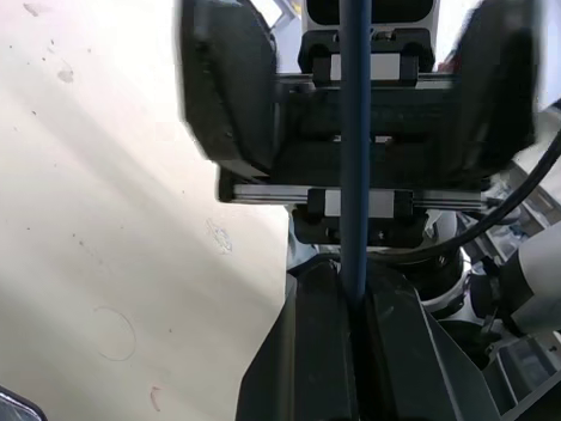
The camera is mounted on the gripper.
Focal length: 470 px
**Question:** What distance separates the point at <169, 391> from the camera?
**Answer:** 0.198 m.

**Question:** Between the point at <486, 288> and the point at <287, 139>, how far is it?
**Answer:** 0.238 m.

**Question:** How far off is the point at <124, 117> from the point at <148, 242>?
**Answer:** 0.094 m.

